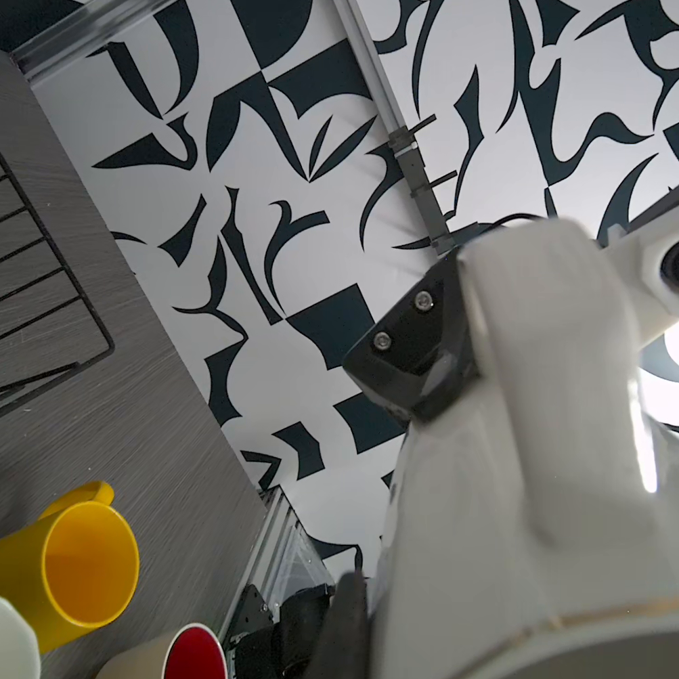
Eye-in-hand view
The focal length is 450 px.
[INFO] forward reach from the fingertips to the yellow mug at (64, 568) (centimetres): 19
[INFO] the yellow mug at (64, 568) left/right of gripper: left
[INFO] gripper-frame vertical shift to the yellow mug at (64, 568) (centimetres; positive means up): -23
